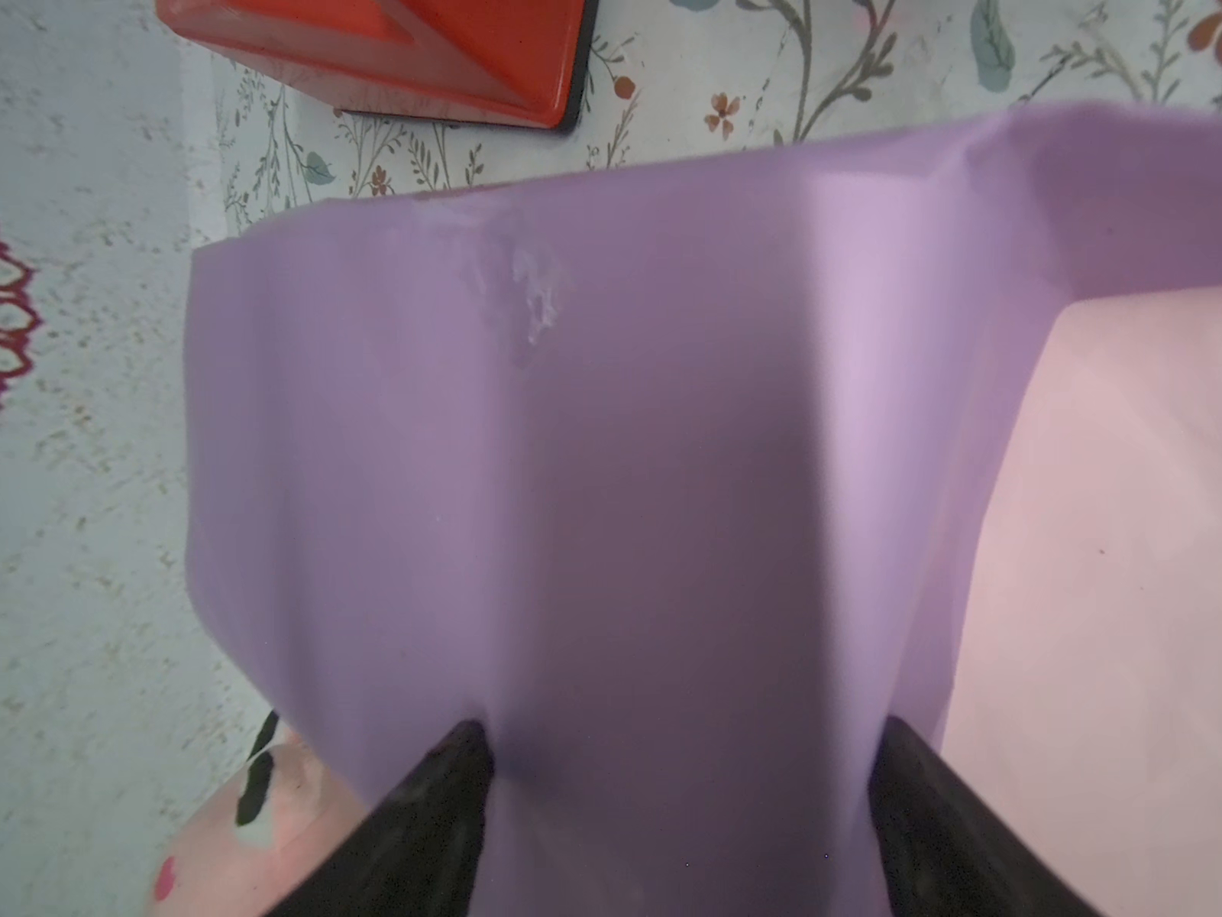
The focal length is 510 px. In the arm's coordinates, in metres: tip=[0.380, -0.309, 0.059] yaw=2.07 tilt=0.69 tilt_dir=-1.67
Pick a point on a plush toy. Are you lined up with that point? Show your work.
Plush toy: pixel (283, 810)
Spot straight below the gripper: (798, 633)
Offset right in the image ≈ -0.211 m
Offset up in the image ≈ -0.107 m
Image right, in the arm's axes = (cos(yaw), sin(yaw)) = (cos(2.07), sin(2.07)) = (-0.479, 0.878)
Image up, in the arm's axes = (-sin(yaw), cos(yaw)) = (-0.878, -0.479)
Move = offset right * image right + offset up * image up = -0.211 * (-0.479, 0.878) + (-0.107) * (-0.878, -0.479) = (0.195, -0.134) m
Goal = tip + move = (0.380, -0.309) + (0.195, -0.134) = (0.575, -0.443) m
Distance to move = sqrt(0.195^2 + (-0.134)^2) = 0.237 m
Lined up (within 0.02 m)? 0.237 >= 0.02, so no
